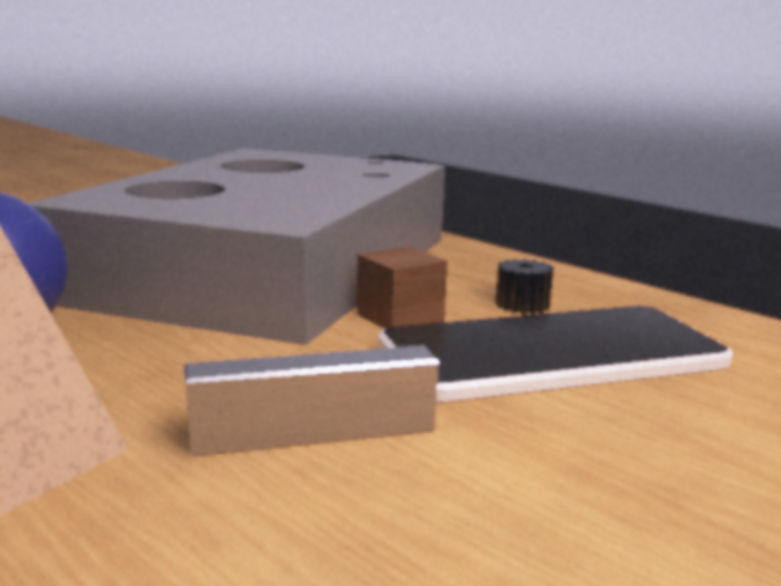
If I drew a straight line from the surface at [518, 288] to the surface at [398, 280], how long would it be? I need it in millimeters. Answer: 72
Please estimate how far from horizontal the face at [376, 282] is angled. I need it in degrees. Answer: 90
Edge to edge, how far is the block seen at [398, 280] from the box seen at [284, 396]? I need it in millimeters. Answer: 89
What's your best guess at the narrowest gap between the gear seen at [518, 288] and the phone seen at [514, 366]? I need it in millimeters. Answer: 18
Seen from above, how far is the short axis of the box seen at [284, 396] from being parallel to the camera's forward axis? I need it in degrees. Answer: 15
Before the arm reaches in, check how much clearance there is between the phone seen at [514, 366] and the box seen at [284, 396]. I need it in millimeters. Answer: 11
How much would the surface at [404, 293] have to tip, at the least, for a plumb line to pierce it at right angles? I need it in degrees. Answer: 90
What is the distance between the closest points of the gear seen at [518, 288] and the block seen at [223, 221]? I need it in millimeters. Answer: 66
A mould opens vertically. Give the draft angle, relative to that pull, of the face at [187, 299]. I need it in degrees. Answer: 0
